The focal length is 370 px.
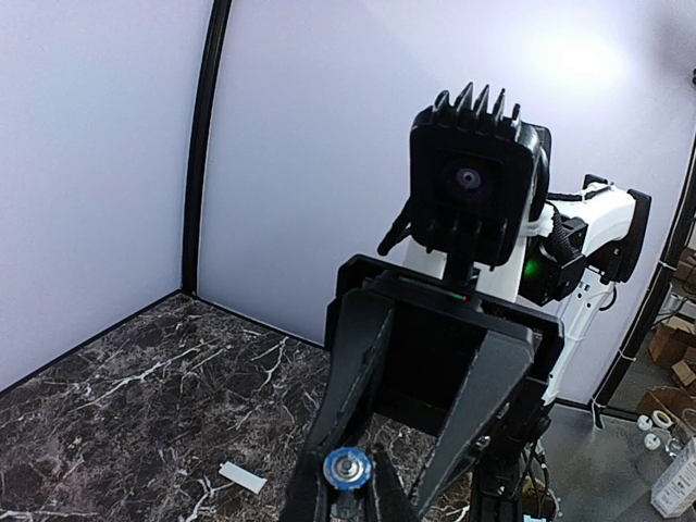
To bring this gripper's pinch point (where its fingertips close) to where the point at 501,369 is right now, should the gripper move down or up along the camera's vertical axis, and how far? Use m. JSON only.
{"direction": "up", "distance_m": 0.019}

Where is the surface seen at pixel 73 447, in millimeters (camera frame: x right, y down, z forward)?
(-367, 256, 381)

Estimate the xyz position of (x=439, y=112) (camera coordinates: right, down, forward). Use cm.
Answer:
(2.7, -4.0, 9.2)

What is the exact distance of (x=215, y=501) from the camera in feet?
1.25

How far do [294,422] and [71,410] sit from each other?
1.168ft

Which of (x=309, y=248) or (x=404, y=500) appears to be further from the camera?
(x=309, y=248)

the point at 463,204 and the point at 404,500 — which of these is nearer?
the point at 404,500

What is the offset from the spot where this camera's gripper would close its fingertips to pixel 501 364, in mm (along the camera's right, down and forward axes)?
(52, -20, 21)

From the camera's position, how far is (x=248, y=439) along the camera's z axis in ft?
1.62

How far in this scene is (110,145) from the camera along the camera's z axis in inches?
22.30

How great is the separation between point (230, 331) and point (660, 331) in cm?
357.6

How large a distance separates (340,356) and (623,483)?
2.358 feet

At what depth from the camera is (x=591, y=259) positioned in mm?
401

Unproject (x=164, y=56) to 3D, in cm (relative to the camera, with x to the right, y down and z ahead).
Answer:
(-34.6, -41.0, 60.8)

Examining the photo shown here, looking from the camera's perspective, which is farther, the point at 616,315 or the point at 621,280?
the point at 616,315

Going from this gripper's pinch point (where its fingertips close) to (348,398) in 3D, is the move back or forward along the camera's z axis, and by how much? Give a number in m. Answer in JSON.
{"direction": "forward", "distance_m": 0.021}

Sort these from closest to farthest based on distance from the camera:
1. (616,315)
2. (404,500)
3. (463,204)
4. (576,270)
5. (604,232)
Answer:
(404,500)
(463,204)
(576,270)
(604,232)
(616,315)

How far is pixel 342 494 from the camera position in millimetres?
69

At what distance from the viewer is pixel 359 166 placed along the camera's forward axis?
698mm

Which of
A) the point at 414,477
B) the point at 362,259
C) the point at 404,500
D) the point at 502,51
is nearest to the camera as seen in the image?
the point at 404,500

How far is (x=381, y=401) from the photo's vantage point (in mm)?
164

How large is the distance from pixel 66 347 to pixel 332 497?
28.32 inches

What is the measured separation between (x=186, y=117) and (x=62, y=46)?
1.177 feet

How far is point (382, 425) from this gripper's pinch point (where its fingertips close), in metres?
0.53

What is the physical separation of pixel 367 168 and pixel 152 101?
449 mm

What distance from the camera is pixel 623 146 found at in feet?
1.68

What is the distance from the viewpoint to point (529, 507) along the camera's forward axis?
0.42 m
